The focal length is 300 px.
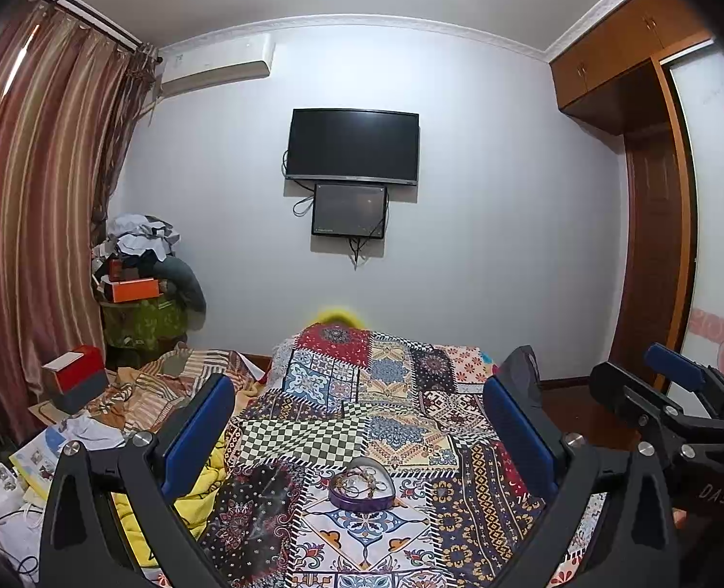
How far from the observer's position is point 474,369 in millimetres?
952

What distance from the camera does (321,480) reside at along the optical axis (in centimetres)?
40.5

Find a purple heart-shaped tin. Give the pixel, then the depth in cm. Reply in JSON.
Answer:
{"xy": [362, 488], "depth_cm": 38.4}

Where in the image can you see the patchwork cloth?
[358,415]

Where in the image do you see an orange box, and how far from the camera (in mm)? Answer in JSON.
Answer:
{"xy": [134, 290], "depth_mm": 1216}

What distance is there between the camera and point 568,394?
1726 mm

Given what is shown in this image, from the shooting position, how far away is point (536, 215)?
160.0cm

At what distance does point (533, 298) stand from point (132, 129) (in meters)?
3.10

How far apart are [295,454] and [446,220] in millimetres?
1495

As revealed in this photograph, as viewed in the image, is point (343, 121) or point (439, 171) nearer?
point (343, 121)

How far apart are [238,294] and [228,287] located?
8.6 centimetres

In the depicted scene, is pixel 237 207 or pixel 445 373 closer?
pixel 445 373

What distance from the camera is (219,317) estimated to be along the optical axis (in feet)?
5.70

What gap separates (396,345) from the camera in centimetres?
103.2

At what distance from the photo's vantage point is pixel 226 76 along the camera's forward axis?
4.610 ft

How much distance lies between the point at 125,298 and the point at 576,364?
118.22 inches

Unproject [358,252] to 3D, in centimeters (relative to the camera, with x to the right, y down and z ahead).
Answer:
(-2.1, -23.7, 166.3)

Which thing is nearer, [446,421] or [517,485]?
[517,485]

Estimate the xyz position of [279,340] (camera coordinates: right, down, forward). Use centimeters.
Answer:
(-51.3, 29.0, 177.2)

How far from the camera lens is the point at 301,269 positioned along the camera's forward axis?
5.528 feet
